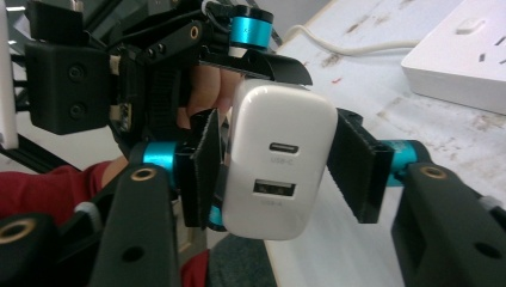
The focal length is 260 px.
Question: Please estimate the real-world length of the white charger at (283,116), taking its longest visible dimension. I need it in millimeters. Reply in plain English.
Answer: Along its longest axis, the white charger at (283,116) measures 55 mm.

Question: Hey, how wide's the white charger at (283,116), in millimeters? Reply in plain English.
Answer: Edge to edge, the white charger at (283,116) spans 33 mm.

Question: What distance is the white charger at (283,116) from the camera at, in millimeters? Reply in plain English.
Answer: Measured from the camera, the white charger at (283,116) is 84 mm away.

